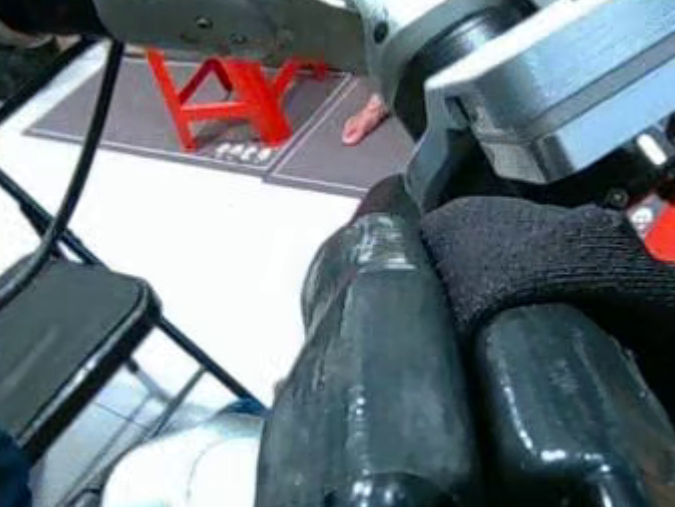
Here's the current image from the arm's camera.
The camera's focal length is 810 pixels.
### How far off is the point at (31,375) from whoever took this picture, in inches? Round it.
Somewhere near 41 in.

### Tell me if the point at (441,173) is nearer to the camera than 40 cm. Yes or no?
Yes

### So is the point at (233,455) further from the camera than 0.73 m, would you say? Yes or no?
No

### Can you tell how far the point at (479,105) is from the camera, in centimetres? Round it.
14 cm.

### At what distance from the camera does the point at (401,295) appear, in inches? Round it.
Its depth is about 3 in.

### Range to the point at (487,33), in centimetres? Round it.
It's 20 cm away.

